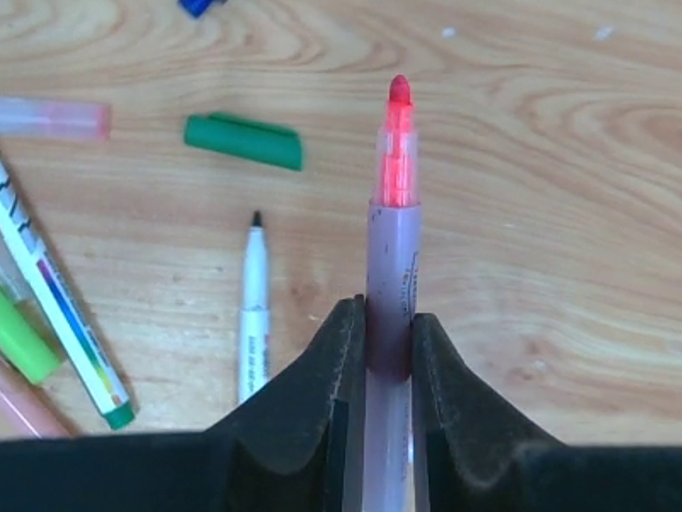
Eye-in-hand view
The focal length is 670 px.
- the point at [196, 400] camera range: 25 cm
- camera distance difference the point at [533, 281] vs the point at [405, 199]: 13 cm
- the point at [193, 283] depth (from camera): 24 cm
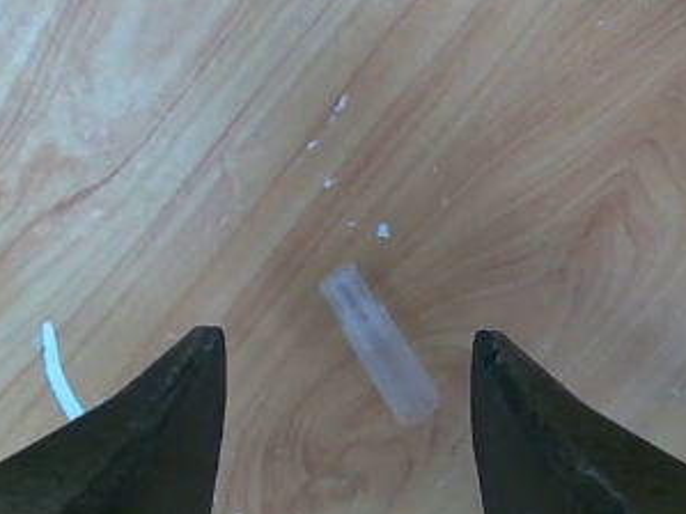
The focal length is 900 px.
- the point at [388, 340] camera range: 18 cm
- camera distance difference the point at [65, 63] vs the point at [12, 489]: 8 cm
- the point at [329, 265] depth (from camera): 18 cm
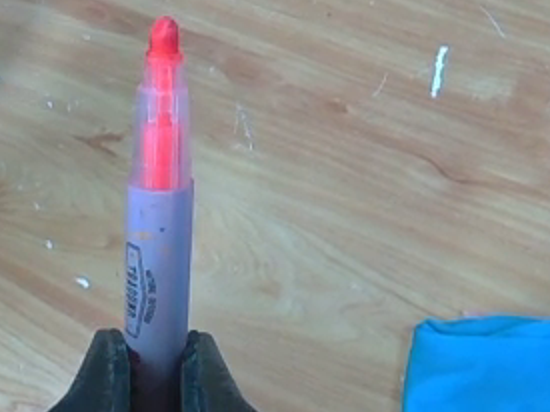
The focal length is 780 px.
- the point at [299, 141] camera range: 36 cm
- the point at [481, 219] depth (from camera): 34 cm
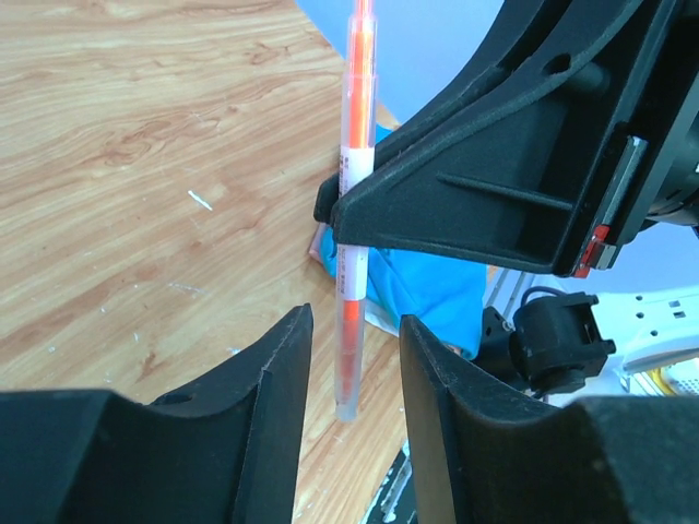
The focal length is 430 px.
- the point at [532, 170] camera range: 14 cm
- the point at [283, 423] depth (from camera): 10 cm
